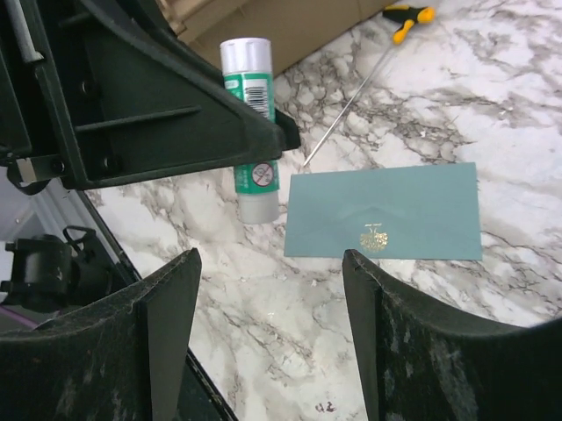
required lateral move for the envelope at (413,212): Right.
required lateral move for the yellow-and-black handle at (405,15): Right.
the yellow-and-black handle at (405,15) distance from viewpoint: 454mm.
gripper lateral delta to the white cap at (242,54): Left 9mm.
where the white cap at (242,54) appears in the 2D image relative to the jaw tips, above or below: Above.
